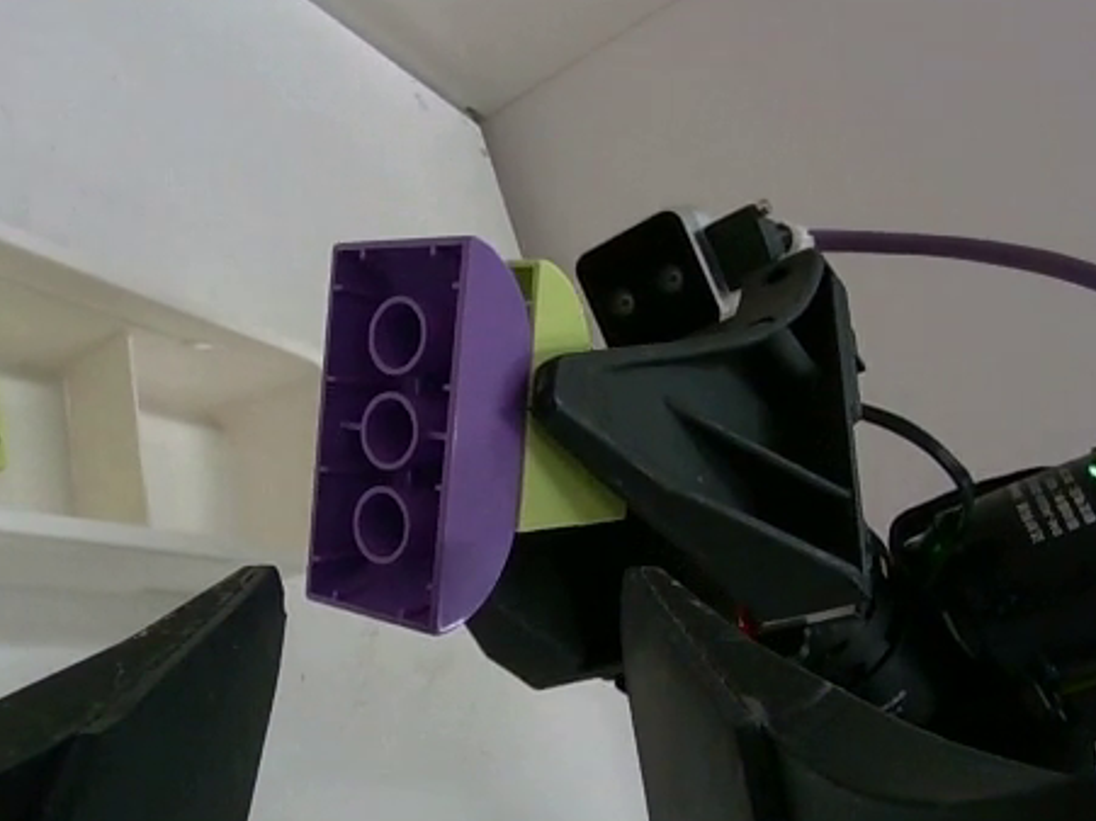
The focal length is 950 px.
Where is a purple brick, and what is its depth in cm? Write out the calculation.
Position in the image: (428, 346)
Edges: (406, 625), (437, 238)
Size in the image = √((437 - 406)² + (625 - 238)²) = 388 px
Real size ≈ 6.3 cm
Depth = focal length × real size / size in the image = 950 × 6.3 / 388 = 15.4 cm
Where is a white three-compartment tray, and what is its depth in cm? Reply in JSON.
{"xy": [98, 438], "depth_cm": 33.6}
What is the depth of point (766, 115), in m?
0.777
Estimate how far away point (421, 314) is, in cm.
15.3
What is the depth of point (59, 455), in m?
0.340
